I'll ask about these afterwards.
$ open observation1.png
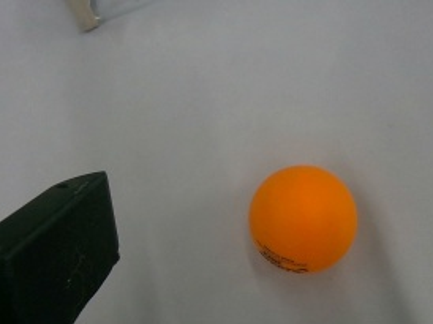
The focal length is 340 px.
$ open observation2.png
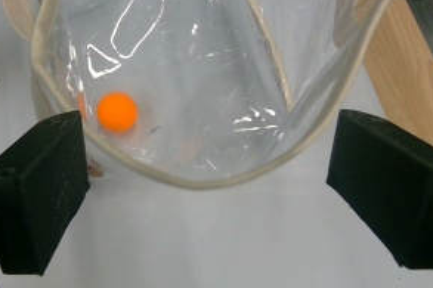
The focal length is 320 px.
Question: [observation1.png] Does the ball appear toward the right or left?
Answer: Right.

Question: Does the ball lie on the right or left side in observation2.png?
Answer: Left.

